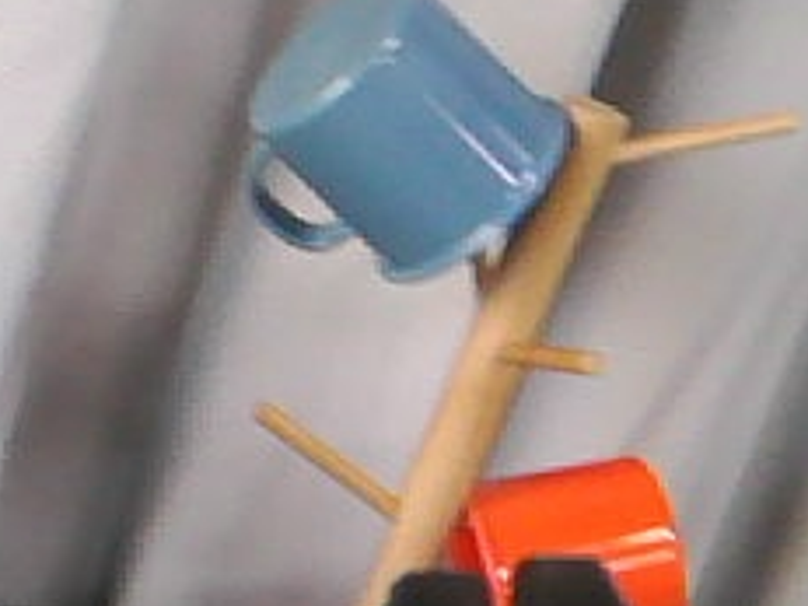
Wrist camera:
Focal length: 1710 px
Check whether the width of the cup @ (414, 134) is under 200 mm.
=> Yep
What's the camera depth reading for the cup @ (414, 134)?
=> 478 mm
